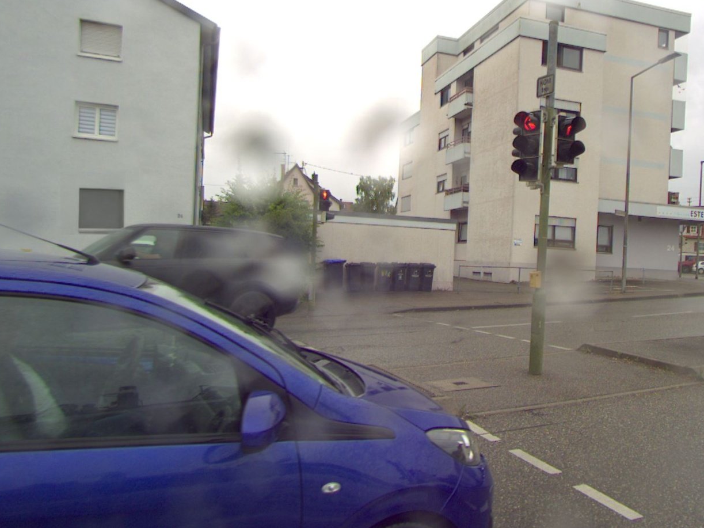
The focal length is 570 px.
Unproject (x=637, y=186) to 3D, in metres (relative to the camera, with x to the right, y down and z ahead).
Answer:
(16.50, -4.29, 31.60)

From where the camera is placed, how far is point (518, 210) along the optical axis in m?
27.7

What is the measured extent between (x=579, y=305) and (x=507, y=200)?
12962 mm

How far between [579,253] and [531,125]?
24.2m

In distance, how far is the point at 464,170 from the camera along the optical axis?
34029 mm

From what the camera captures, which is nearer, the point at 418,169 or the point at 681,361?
the point at 681,361

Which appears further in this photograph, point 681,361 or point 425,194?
point 425,194

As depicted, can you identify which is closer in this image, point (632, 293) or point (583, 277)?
point (632, 293)

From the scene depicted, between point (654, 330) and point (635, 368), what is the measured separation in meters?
4.31

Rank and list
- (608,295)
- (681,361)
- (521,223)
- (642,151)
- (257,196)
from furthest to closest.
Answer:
(642,151)
(521,223)
(608,295)
(257,196)
(681,361)

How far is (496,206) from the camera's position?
28.9m

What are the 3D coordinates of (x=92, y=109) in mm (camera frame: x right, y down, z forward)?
(-8665, -4994, 19604)

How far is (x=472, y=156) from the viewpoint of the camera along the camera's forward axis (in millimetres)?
31795

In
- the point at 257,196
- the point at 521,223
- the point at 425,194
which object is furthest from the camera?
the point at 425,194

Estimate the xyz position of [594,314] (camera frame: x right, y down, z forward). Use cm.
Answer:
(586, 117, 1330)

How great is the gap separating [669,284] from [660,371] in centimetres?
1903

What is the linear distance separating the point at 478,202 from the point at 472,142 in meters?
3.47

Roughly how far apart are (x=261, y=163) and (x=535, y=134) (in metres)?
12.3

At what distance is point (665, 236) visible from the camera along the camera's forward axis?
105ft

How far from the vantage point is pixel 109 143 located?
64.3ft

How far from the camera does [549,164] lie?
260 inches

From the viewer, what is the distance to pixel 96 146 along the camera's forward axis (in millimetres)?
19507

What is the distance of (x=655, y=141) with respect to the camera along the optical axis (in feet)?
105
